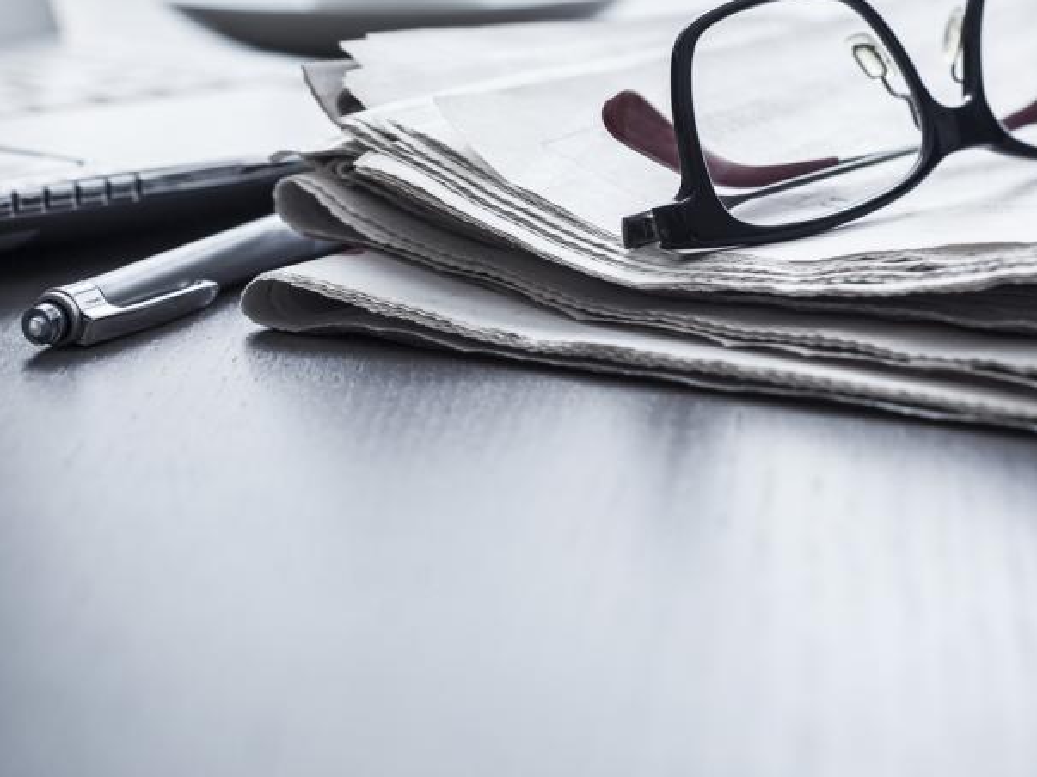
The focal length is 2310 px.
real distance the eyeglass lens at [802, 114] to the saucer at [332, 23]: 249 millimetres
width across the eyeglass lens at [802, 114]: 54 millimetres
sensor-to-saucer distance: 738 millimetres
